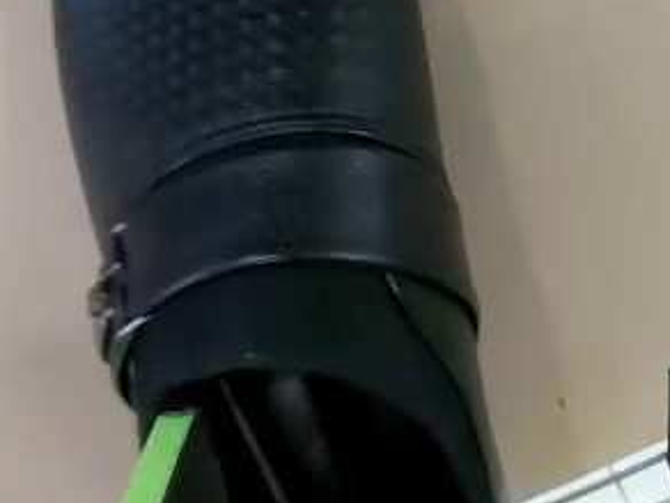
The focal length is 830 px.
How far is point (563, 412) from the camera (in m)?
0.24
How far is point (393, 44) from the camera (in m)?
0.16
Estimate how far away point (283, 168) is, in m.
0.14
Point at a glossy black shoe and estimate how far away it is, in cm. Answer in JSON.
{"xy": [287, 295], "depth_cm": 13.5}
